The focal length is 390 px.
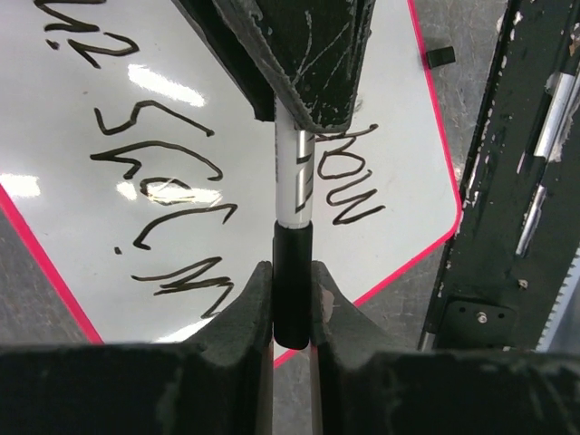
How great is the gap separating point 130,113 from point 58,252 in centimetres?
8.1

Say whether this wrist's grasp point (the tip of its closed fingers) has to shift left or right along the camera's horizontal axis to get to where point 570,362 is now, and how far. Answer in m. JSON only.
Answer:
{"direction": "right", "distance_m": 0.023}

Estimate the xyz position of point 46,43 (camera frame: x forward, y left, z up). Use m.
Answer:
(0.189, 0.117, 0.083)

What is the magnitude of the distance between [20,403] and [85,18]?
0.21 meters

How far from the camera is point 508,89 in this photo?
0.33 meters

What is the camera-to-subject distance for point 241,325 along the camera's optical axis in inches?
3.34

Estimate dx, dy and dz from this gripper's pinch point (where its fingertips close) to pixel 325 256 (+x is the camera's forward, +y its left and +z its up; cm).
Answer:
(13.4, -2.5, -0.9)

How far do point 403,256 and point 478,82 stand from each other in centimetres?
16.2

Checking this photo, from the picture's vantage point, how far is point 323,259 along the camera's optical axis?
28.3 cm

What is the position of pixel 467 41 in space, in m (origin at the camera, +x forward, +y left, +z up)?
(0.319, -0.147, 0.146)

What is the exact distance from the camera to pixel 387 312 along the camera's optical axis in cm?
43.1

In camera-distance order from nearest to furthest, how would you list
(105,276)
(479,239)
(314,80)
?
(314,80)
(105,276)
(479,239)

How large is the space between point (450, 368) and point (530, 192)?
1.275 feet

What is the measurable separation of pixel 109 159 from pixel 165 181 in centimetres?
3.1

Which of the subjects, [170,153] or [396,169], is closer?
[170,153]

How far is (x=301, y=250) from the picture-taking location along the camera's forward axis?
0.11 meters

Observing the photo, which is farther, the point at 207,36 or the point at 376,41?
the point at 376,41

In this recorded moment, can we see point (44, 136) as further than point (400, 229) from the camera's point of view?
No

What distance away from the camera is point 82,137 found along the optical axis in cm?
20.1

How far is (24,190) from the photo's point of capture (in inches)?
7.53

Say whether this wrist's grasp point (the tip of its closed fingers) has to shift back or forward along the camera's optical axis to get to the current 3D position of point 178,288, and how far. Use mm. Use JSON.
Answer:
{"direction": "forward", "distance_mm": 85}

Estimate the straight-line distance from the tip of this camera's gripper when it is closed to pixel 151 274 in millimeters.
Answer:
112

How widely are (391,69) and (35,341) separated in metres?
0.56

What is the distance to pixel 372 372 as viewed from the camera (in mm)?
36

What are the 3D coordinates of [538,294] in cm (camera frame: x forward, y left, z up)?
(39.1, -25.4, -7.8)

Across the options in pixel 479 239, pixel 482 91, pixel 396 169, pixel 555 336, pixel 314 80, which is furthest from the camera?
pixel 555 336

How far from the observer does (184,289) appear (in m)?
0.24
